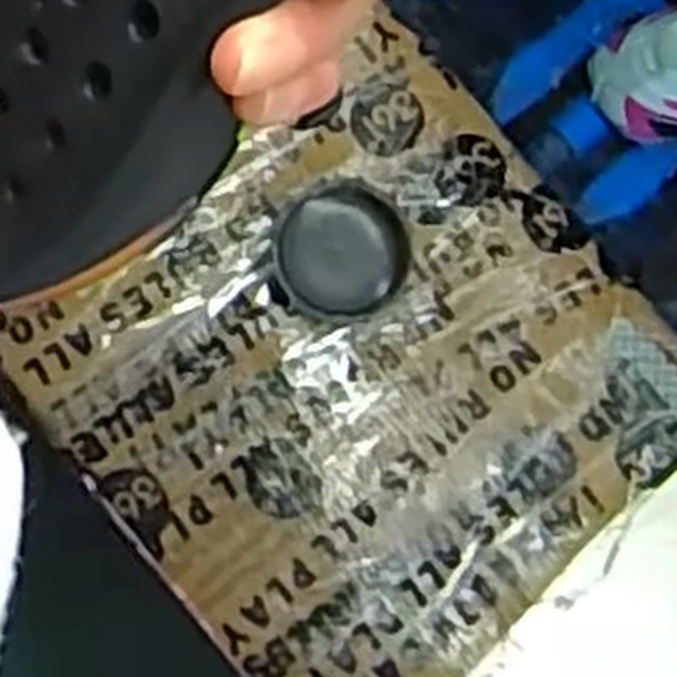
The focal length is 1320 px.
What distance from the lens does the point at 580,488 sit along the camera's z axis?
0.600m

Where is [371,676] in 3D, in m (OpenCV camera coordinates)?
(0.013, 0.142, 0.583)

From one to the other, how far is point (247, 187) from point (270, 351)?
74 mm

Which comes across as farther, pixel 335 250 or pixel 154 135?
pixel 335 250

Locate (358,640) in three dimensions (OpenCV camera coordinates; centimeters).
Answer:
(0.8, 12.8, 58.2)

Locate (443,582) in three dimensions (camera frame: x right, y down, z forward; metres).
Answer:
(0.044, 0.103, 0.585)

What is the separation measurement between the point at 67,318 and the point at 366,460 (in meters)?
0.145

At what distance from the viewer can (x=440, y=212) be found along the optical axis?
1.961 ft

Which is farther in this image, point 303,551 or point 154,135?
point 303,551

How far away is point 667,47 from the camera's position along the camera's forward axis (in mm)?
560

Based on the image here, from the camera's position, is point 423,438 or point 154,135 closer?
point 154,135

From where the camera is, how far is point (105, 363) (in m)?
0.575

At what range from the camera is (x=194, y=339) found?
0.581 metres

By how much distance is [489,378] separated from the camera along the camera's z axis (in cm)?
59.7

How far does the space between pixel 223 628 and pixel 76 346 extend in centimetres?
13.6

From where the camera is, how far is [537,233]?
0.603 meters

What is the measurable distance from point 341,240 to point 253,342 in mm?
60

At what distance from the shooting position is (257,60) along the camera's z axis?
210 mm

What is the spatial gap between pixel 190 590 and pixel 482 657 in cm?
12.9

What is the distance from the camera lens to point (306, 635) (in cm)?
58.0

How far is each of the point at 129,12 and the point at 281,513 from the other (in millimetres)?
373
